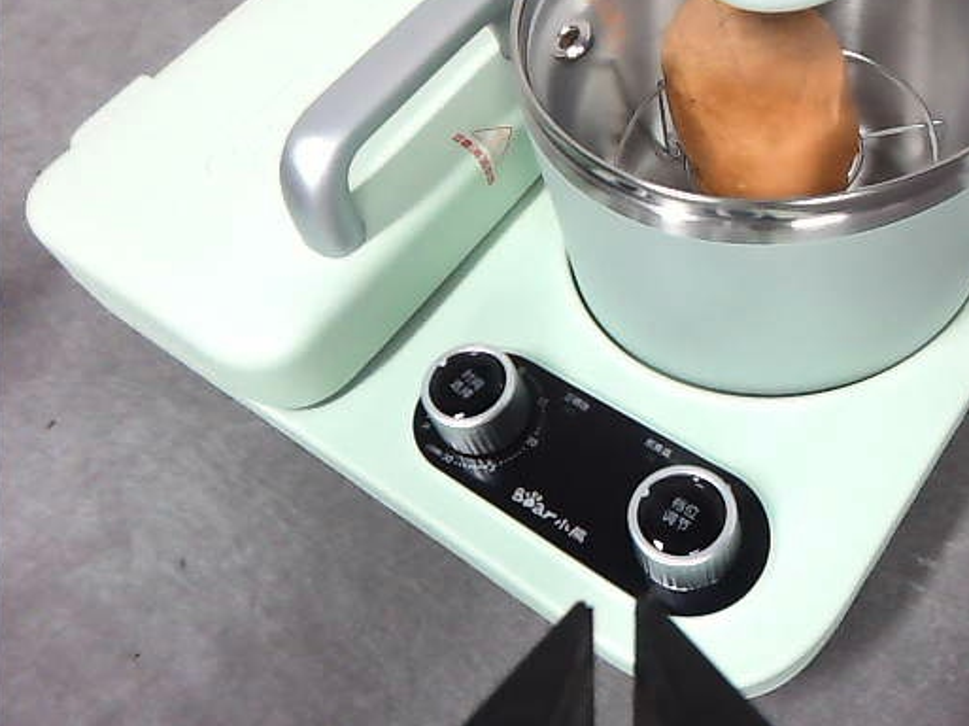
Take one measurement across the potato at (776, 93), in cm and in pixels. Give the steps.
Real size ≈ 5.4 cm
Edges: (667, 93), (850, 93)
Size in pixels = 850 - 667 = 183 px
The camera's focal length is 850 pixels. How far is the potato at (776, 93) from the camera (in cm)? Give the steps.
Distance from the camera = focal length × real size / size in pixels = 850 × 5.4 / 183 = 25.1 cm
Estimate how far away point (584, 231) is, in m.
0.261
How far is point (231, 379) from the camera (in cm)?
30.7
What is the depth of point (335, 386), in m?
0.309
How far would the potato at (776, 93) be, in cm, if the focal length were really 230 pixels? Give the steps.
Distance from the camera = focal length × real size / size in pixels = 230 × 5.4 / 183 = 6.8 cm
